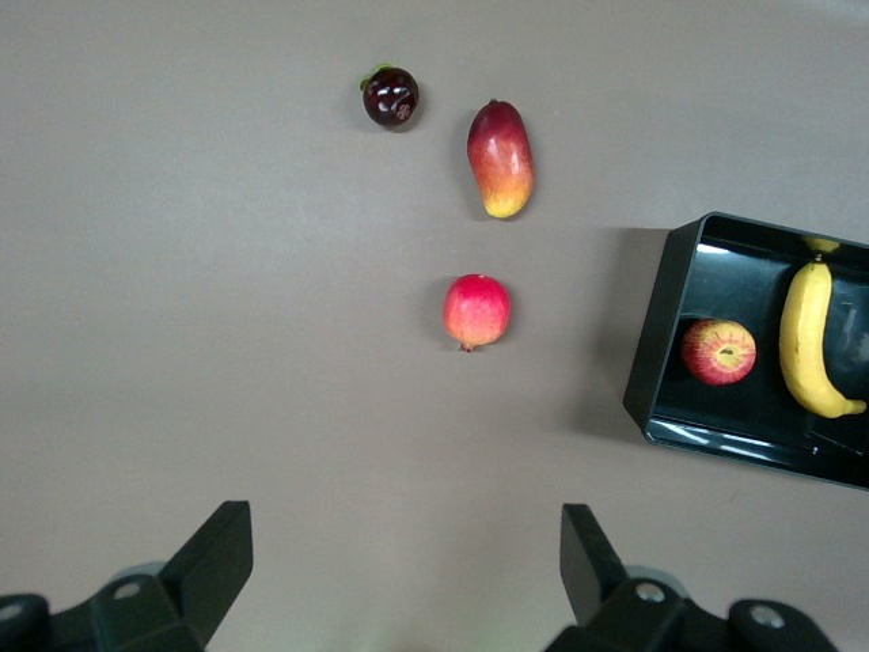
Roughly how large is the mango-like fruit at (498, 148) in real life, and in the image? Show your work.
Physical span: about 11.7 cm
Edges: (486, 105), (516, 212)
Span in pixels = sqrt((516 - 486)^2 + (212 - 105)^2) = 111 px
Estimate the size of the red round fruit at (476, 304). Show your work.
Physical span: about 7.9 cm
Edges: (476, 275), (476, 347)
Span in pixels = 347 - 275 = 72 px
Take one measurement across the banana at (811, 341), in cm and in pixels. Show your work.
Physical span: about 17.0 cm
Edges: (794, 276), (832, 418)
Span in pixels = sqrt((832 - 794)^2 + (418 - 276)^2) = 147 px
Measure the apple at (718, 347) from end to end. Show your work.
Physical span: about 7.2 cm
Edges: (718, 319), (718, 385)
Span in pixels = 385 - 319 = 66 px
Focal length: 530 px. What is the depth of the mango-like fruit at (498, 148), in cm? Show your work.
Depth = focal length * physical span / span in pixels = 530 * 11.7 / 111 = 55.9 cm
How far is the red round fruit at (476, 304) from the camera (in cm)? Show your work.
Depth = focal length * physical span / span in pixels = 530 * 7.9 / 72 = 58.2 cm
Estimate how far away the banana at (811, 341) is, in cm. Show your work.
Depth = focal length * physical span / span in pixels = 530 * 17.0 / 147 = 61.3 cm
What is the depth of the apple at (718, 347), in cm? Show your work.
Depth = focal length * physical span / span in pixels = 530 * 7.2 / 66 = 57.8 cm
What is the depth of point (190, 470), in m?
0.669
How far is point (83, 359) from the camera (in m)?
0.652
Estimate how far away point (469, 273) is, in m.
0.625
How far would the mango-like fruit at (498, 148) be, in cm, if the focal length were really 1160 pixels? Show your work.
Depth = focal length * physical span / span in pixels = 1160 * 11.7 / 111 = 122.3 cm
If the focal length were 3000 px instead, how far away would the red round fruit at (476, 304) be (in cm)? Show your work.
Depth = focal length * physical span / span in pixels = 3000 * 7.9 / 72 = 329.2 cm
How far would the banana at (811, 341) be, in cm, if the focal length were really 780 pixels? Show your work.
Depth = focal length * physical span / span in pixels = 780 * 17.0 / 147 = 90.2 cm
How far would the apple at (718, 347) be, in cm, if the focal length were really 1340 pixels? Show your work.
Depth = focal length * physical span / span in pixels = 1340 * 7.2 / 66 = 146.2 cm
